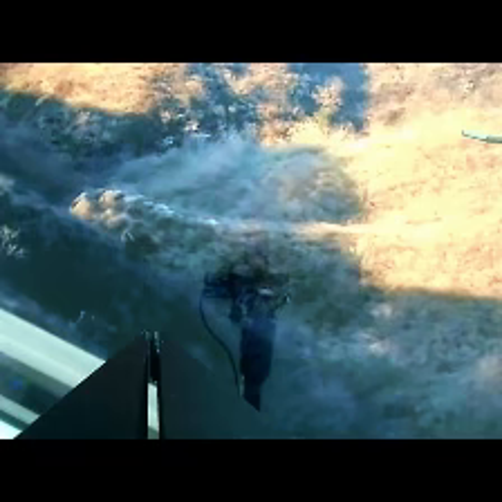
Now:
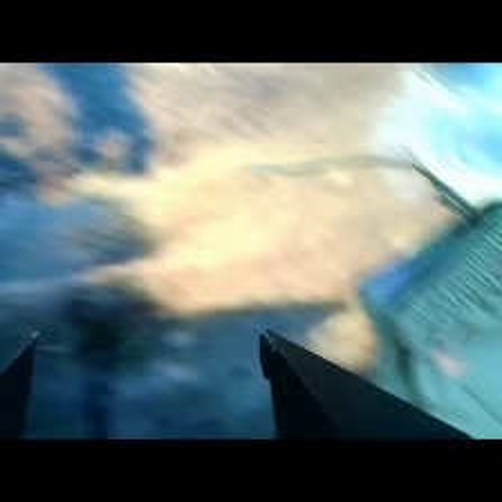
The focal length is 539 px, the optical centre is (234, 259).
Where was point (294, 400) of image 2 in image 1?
on the gripper
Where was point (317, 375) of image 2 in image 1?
on the gripper
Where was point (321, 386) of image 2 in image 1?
on the gripper
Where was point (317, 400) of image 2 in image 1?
on the gripper
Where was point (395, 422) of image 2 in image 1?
on the gripper
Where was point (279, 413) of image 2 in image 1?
on the gripper
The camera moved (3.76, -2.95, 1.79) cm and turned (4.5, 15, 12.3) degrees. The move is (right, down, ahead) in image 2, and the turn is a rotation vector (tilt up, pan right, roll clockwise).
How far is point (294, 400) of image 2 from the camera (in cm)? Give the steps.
Same point in image 1: it moves with the camera, so can't triangulate
Depth ≈ 13.8 cm
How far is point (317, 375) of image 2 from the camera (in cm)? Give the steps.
Same point in image 1: it moves with the camera, so can't triangulate
Depth ≈ 13.0 cm
